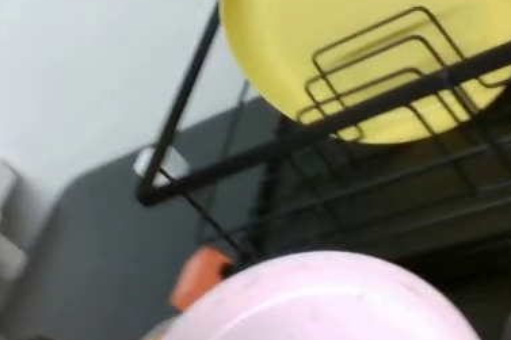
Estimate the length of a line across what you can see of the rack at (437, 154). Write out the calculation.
Physical size ~ 17.5 cm
Edge pixels: (397, 14), (472, 273)
Size in pixels = sqrt((472 - 397)**2 + (273 - 14)**2) = 270 px
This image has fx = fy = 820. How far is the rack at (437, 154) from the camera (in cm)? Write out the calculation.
Depth = focal length * physical size / size in pixels = 820 * 17.5 / 270 = 53.1 cm
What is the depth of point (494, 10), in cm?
52.1
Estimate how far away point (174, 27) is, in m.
0.78
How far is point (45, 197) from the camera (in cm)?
101.8
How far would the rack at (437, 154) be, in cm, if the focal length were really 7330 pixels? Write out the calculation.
Depth = focal length * physical size / size in pixels = 7330 * 17.5 / 270 = 475.1 cm
